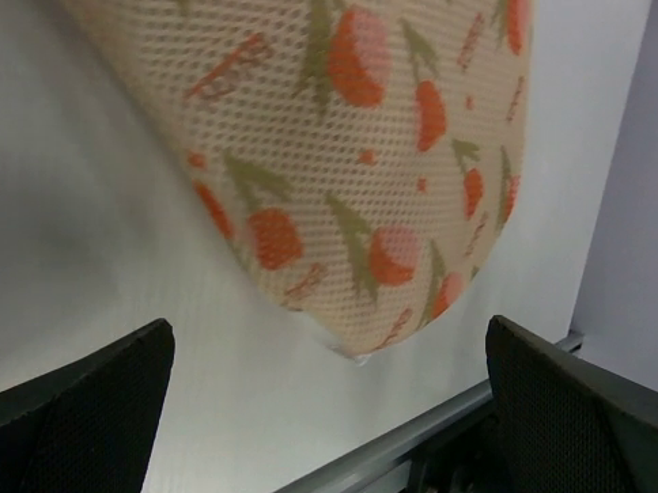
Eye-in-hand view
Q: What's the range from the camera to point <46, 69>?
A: About 13.2 centimeters.
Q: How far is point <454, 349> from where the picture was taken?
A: About 36.5 centimeters.
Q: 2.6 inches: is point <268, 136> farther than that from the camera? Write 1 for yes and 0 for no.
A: 1
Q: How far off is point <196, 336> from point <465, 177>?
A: About 11.8 centimeters.
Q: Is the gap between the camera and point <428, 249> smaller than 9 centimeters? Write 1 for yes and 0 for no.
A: 0
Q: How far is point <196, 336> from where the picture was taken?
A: About 18.7 centimeters.
